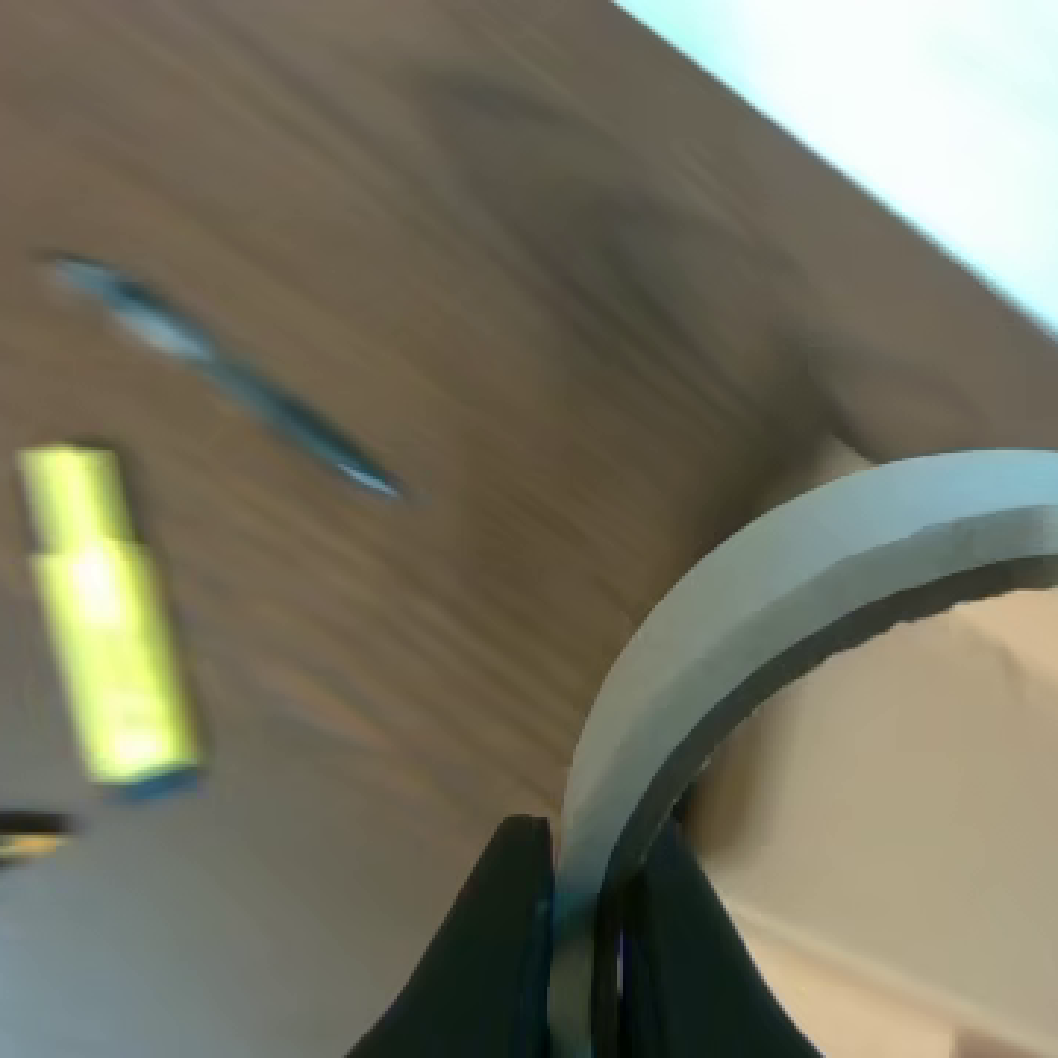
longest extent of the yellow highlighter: 12.2 centimetres
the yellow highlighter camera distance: 31.2 centimetres
